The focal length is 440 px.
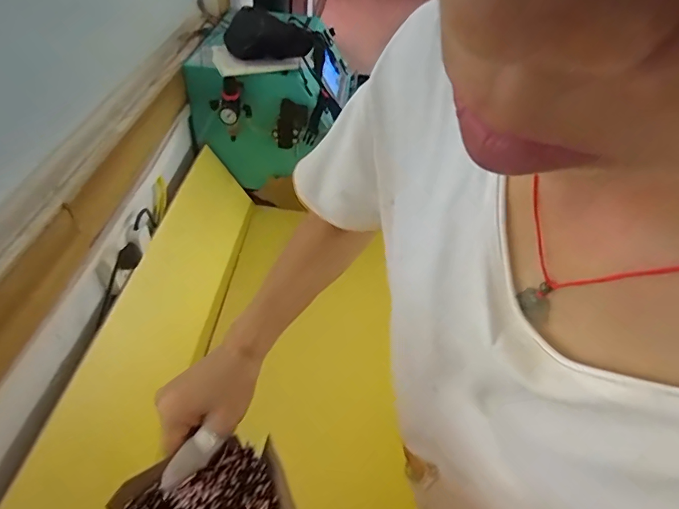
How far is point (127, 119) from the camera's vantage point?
2.527ft

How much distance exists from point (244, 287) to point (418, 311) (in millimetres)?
790

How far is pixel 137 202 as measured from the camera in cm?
76.8

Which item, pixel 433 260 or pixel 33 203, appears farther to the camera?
pixel 33 203

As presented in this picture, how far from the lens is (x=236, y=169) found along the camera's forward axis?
1.100 meters

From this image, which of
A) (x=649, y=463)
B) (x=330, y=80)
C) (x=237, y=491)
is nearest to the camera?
(x=649, y=463)

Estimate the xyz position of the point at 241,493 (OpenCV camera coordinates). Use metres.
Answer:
(-0.080, 0.194, 0.356)

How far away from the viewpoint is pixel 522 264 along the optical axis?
0.220 meters

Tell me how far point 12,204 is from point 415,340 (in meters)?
0.539

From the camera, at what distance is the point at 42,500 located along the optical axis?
0.775 meters

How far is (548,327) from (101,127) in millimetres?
755

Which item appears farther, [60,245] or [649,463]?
[60,245]

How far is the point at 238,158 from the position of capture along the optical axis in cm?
106.7

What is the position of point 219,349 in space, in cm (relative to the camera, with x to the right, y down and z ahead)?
(-10.7, 8.5, 38.9)

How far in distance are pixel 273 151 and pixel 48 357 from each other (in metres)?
0.646

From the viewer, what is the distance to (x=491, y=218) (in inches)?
8.92

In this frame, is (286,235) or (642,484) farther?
(286,235)

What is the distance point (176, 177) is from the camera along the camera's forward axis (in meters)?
1.038

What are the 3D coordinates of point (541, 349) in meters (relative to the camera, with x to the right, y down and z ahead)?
(0.098, 0.046, 0.213)

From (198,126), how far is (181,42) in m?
0.191

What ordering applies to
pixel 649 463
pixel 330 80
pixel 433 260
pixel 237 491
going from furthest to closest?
pixel 330 80 > pixel 237 491 > pixel 433 260 > pixel 649 463

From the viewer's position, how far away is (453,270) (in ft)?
0.864

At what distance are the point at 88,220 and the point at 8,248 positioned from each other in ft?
0.455
